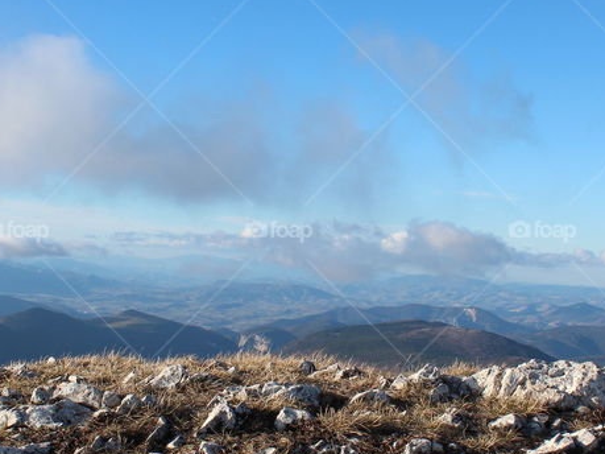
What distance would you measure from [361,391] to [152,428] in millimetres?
4409

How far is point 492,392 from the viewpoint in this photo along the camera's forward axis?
1289cm

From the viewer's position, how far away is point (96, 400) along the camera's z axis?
11.7m

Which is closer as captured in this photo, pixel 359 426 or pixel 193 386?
pixel 359 426

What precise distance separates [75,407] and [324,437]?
4530 mm

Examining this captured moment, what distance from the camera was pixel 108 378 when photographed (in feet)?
46.1

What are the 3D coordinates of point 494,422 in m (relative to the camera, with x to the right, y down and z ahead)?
(3.29, 3.43, 11.04)

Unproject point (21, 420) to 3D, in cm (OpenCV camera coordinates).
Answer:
(-496, 344, 1059)

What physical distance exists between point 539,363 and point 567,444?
3730 mm

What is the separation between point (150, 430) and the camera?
1044 centimetres

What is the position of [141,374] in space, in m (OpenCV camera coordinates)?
(-3.72, 3.43, 14.08)

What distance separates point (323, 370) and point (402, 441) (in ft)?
15.6

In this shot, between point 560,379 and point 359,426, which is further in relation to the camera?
point 560,379

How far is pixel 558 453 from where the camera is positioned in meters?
9.88

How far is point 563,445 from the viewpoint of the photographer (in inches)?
391

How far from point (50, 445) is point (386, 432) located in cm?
557

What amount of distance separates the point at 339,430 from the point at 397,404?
2.06 meters

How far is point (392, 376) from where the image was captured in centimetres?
1424

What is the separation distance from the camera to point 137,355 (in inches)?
668

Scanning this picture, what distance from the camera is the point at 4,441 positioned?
9.82 metres
